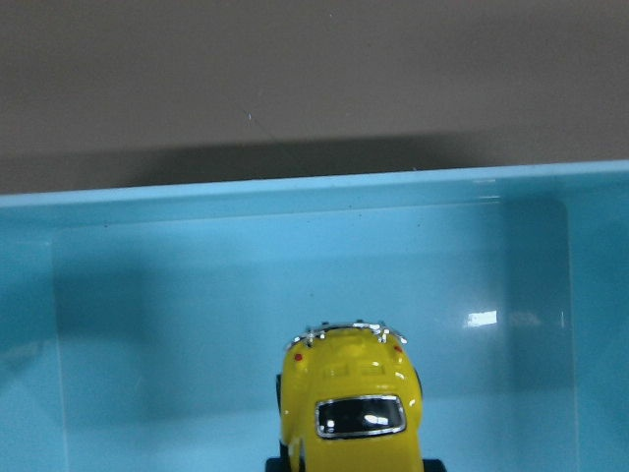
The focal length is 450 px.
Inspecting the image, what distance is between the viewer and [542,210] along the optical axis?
27.5 cm

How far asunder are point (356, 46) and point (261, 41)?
0.182 ft

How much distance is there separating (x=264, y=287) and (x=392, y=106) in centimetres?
13.2

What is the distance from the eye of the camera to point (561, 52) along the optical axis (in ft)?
0.902

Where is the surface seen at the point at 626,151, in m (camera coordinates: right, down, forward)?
(0.193, -0.051, 0.279)

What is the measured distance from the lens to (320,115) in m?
0.268

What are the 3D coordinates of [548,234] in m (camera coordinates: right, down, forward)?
(0.143, 0.000, 0.276)

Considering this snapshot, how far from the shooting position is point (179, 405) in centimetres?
26.8

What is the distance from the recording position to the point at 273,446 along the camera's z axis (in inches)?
10.67

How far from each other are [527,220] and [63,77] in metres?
0.286

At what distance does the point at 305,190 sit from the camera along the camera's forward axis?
17.0cm

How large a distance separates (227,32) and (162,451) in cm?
25.0

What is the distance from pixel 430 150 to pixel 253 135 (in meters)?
0.107

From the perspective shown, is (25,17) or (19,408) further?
(25,17)

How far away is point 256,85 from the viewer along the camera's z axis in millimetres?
266

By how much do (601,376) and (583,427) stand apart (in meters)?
0.041

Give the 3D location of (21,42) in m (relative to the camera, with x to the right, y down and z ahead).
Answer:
(-0.168, -0.110, 0.258)

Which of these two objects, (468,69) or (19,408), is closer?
(19,408)

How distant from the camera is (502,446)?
0.916ft

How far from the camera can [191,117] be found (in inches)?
10.41
